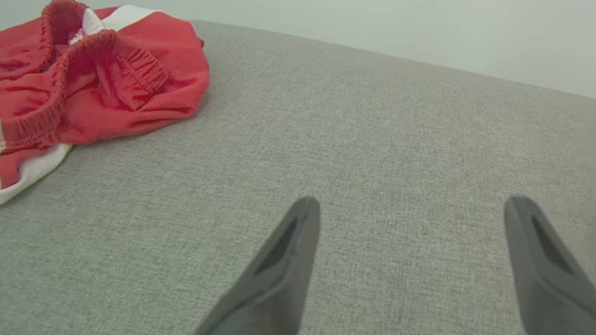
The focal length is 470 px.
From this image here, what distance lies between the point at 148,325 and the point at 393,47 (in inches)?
20.56

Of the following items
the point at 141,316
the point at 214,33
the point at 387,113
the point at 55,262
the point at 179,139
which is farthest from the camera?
the point at 214,33

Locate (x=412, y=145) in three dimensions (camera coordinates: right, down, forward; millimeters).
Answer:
(75, -15, 297)

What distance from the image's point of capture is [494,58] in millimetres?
592

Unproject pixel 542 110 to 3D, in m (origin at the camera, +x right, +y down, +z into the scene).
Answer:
(0.207, -0.051, 0.361)

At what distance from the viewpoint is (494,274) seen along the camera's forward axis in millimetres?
208

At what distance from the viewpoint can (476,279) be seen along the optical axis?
207 millimetres

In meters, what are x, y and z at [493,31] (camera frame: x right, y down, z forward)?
(0.256, -0.183, 0.576)

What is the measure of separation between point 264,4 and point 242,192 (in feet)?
1.50

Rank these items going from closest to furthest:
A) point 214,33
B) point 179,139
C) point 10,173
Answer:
point 10,173 < point 179,139 < point 214,33

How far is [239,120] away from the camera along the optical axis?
32.0cm

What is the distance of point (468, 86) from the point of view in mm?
394

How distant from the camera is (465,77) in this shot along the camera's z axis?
1.370 feet

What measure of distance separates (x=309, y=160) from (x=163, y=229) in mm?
89

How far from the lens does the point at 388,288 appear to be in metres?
0.20

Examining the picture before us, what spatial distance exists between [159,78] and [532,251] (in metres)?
0.28

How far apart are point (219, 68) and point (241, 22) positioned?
1.012 feet

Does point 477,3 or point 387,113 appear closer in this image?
point 387,113

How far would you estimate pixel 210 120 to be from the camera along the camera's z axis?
32.0 cm

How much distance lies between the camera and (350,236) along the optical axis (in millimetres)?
231

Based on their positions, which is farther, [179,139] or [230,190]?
[179,139]

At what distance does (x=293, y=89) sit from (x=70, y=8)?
0.496 feet

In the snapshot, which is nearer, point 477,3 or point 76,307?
point 76,307
